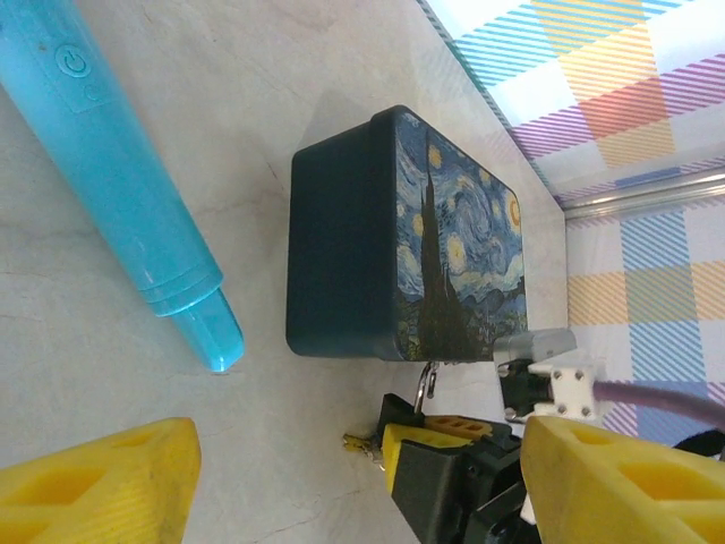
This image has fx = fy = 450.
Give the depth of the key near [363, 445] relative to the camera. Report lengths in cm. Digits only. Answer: 27.6
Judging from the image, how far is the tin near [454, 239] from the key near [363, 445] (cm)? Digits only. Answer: 13.9
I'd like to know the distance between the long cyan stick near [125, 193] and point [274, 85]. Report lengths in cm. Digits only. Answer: 13.7
